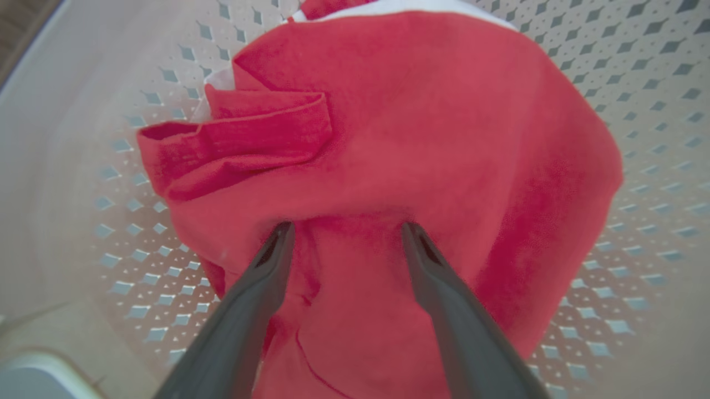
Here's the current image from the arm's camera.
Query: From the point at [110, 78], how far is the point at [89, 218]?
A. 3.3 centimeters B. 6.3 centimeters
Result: B. 6.3 centimeters
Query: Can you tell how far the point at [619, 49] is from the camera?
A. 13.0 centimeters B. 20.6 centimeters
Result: A. 13.0 centimeters
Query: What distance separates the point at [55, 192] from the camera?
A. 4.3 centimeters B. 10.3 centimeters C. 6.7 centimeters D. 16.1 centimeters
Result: B. 10.3 centimeters
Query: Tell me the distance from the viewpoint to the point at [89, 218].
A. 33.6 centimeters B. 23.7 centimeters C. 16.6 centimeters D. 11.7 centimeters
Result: D. 11.7 centimeters
